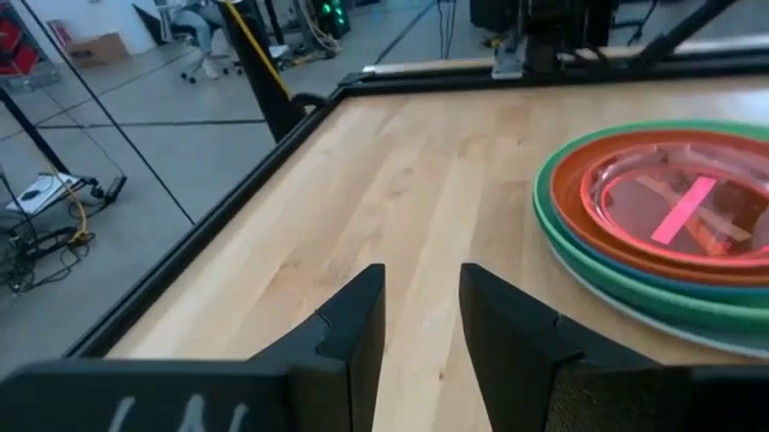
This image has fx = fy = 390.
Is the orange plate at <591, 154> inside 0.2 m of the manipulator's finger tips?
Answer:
No
